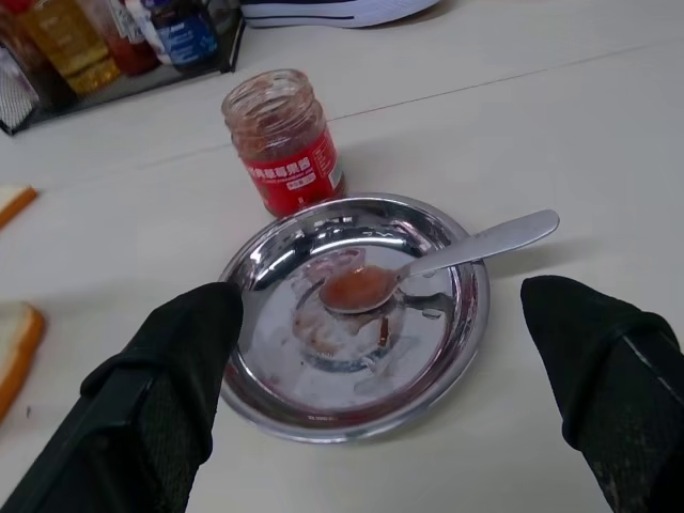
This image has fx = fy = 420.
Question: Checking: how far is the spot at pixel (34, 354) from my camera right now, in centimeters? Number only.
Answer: 27.0

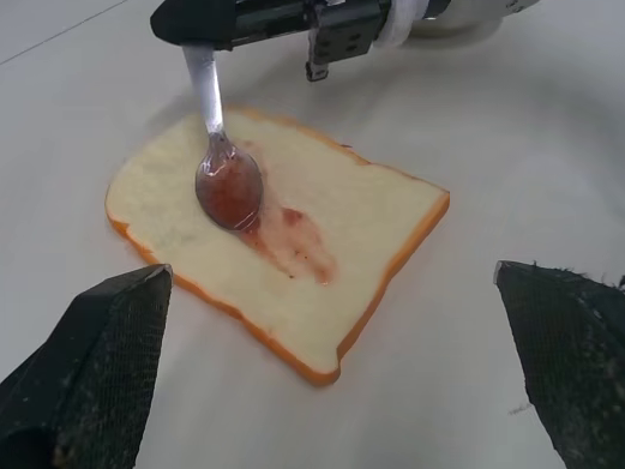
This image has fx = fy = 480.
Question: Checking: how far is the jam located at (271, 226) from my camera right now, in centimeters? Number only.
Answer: 21.0

